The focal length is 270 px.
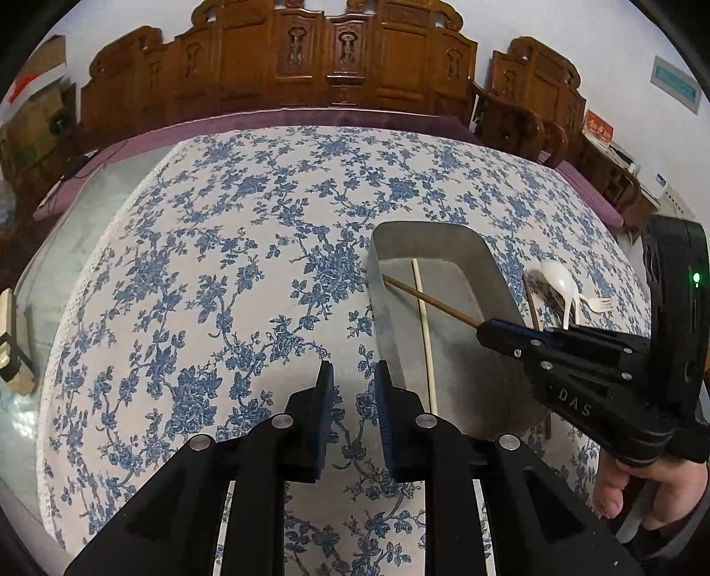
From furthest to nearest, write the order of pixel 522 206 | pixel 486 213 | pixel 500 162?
pixel 500 162
pixel 522 206
pixel 486 213

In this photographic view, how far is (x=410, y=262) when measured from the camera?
298mm

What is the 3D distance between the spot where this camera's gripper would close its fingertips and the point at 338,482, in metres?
0.111

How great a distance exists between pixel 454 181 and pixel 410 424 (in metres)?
0.462

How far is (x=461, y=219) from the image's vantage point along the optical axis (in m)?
0.367

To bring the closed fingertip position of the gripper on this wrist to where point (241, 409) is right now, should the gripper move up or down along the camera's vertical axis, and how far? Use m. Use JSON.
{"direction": "down", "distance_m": 0.054}

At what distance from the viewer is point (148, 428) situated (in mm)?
170

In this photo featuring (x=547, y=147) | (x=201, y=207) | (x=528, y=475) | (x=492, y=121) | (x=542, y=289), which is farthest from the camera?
(x=492, y=121)

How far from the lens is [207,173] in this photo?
391 millimetres

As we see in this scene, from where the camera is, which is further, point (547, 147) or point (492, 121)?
point (492, 121)

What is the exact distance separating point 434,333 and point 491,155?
564 mm

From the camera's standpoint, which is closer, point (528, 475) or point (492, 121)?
point (528, 475)

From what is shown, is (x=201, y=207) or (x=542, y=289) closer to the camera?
(x=542, y=289)

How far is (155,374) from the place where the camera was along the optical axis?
0.199 meters

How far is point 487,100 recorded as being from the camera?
80.3cm

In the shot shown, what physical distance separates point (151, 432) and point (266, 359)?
0.435ft

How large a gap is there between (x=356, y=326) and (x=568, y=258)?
389 mm

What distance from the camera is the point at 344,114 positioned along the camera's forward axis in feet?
2.932

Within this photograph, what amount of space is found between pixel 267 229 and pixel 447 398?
27.1 centimetres

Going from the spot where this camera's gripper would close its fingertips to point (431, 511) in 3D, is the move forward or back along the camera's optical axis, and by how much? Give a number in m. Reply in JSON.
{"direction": "back", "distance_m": 0.083}

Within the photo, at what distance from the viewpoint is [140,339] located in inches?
8.50

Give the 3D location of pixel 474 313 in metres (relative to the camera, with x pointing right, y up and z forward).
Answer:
(0.128, -0.012, 0.272)

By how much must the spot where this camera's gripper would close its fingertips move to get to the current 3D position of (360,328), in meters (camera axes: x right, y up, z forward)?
(0.006, 0.009, 0.121)

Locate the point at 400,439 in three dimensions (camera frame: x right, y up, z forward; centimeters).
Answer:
(1.4, -4.3, 7.6)

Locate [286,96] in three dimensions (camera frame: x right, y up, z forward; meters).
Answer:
(-0.296, 0.895, 0.915)

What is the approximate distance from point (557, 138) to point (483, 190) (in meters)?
0.613

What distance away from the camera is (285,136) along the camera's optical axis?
0.487m
